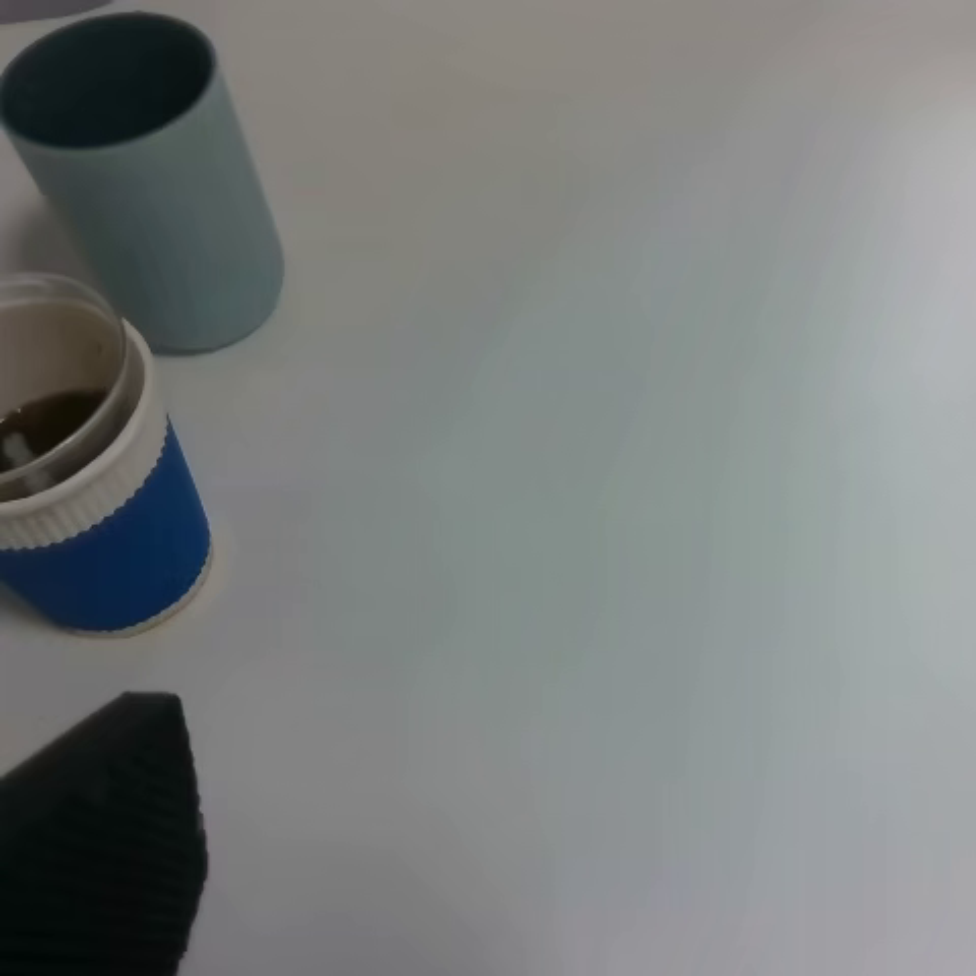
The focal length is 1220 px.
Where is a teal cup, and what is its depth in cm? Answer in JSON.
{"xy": [143, 184], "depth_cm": 38.8}
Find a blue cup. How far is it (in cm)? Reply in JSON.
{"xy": [82, 491], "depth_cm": 32.1}
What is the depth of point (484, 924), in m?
0.326
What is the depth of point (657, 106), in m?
0.542
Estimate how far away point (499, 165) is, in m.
0.521
